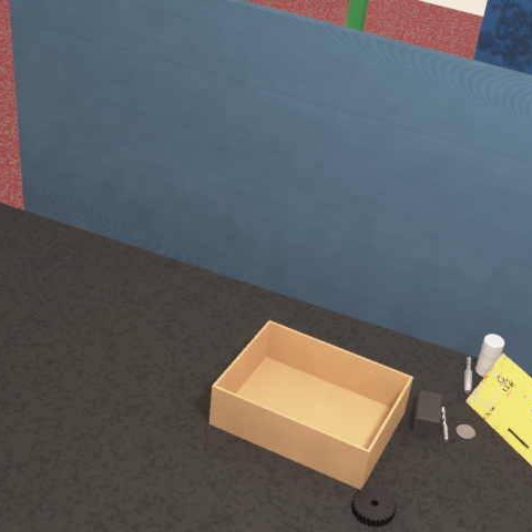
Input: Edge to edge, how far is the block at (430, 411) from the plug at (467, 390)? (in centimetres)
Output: 5.1
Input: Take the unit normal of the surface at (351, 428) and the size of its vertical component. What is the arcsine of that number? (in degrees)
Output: 90
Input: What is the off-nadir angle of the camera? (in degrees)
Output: 55
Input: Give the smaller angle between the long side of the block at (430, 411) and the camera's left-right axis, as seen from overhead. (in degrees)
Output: 77
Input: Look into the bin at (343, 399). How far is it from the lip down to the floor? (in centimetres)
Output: 6.0
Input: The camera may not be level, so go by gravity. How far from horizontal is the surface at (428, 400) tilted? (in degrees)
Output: 0
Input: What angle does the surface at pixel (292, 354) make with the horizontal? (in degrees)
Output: 90
